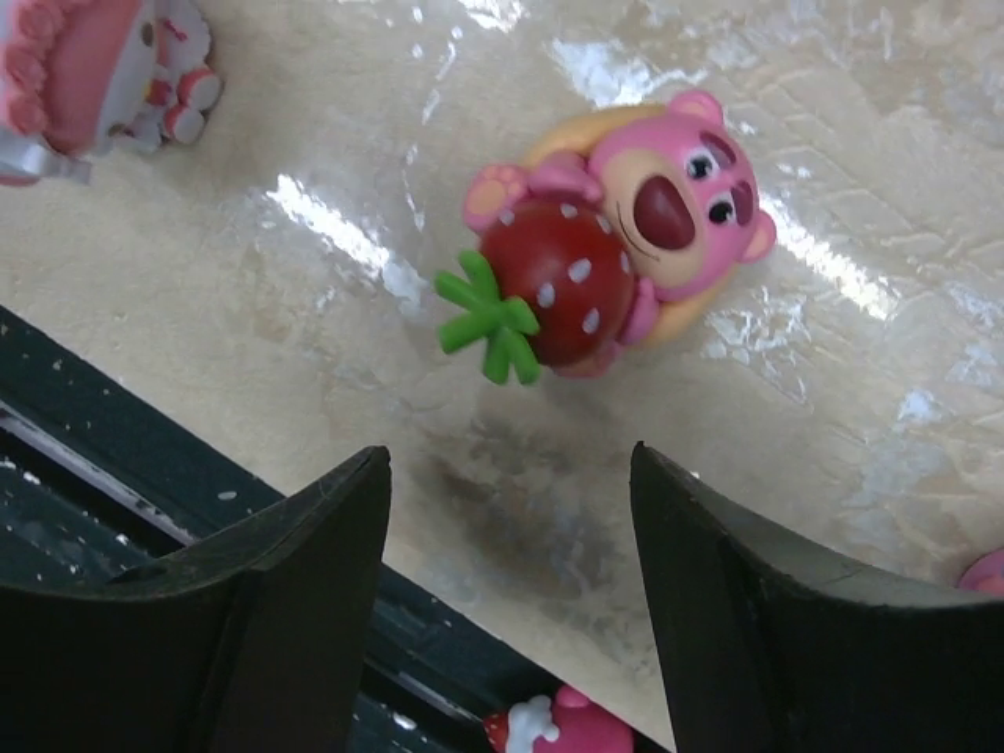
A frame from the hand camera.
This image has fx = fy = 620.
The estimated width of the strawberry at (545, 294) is 2.9cm.
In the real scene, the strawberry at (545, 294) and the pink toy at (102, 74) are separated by 9.2cm, point to point.
